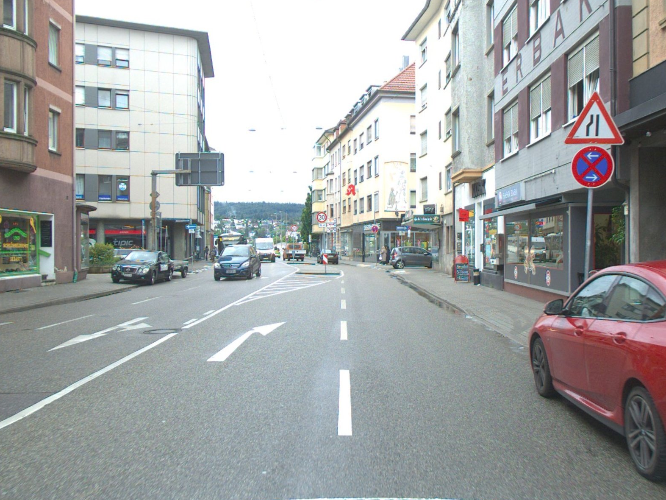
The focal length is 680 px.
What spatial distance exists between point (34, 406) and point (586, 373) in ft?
16.9

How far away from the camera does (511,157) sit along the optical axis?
69.0ft

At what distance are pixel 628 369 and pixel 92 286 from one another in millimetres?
25551

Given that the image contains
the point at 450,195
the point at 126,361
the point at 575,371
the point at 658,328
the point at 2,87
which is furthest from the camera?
the point at 450,195

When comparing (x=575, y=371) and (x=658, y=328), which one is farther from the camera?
(x=575, y=371)

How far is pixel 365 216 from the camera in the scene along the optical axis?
68556mm

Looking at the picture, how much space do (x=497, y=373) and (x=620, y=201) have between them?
28.4 ft

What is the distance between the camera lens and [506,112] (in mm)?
22119

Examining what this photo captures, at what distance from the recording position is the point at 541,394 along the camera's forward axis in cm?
740

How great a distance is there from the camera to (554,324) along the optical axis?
693cm

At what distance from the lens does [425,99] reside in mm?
43539

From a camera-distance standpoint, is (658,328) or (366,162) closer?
(658,328)

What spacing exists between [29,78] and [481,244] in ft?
59.1

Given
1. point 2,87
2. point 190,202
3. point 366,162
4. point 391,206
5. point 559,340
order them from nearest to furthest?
point 559,340 → point 2,87 → point 190,202 → point 391,206 → point 366,162

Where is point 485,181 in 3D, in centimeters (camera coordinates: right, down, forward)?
(592, -254, 2638)

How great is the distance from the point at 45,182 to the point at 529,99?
18.0m

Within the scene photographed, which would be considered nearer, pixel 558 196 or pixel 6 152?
pixel 558 196

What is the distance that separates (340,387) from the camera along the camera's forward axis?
24.8 ft

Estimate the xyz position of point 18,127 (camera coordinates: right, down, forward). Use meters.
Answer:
(-10.60, -3.92, 23.27)

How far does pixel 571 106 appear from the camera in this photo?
15711 millimetres

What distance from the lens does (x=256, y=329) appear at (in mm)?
12888

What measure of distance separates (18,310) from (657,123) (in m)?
16.5

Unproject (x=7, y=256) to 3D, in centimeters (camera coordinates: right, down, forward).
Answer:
(-1115, 21, 2370)
